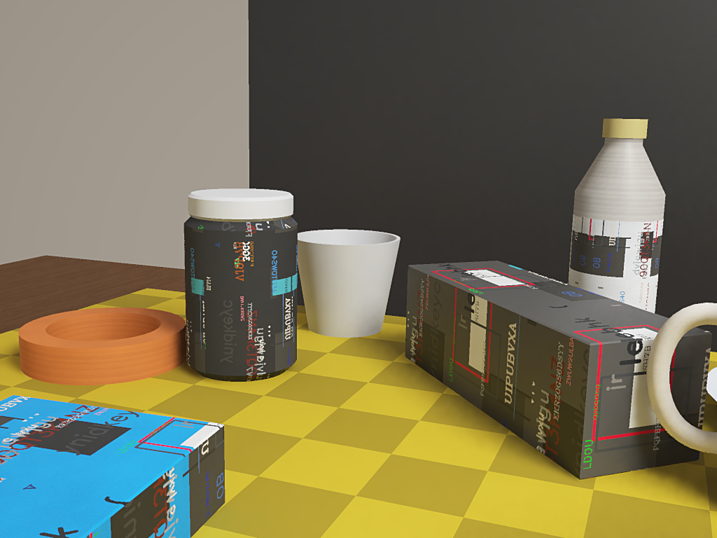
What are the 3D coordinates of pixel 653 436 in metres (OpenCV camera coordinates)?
(0.146, 0.083, 0.390)

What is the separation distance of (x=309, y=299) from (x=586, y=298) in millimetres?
236

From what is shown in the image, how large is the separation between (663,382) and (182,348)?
31.7 centimetres

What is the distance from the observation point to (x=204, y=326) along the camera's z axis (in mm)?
502

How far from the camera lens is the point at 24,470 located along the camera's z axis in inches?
11.51

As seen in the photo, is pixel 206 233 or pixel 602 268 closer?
pixel 206 233

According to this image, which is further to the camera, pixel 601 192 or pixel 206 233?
pixel 601 192

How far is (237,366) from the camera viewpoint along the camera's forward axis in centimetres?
50.1

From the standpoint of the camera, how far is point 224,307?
19.47 inches

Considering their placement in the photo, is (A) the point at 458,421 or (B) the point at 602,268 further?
(B) the point at 602,268

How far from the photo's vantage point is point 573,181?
2.747 feet

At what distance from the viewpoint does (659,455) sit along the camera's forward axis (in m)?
0.393

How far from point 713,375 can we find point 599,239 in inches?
4.64

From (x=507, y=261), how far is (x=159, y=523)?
0.640m

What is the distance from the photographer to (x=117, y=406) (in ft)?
1.516

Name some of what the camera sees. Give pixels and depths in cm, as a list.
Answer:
- box [554, 363]: 39.4 cm

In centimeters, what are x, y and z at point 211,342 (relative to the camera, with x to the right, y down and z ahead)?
(-9.3, 4.7, 50.1)

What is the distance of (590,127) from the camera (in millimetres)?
822
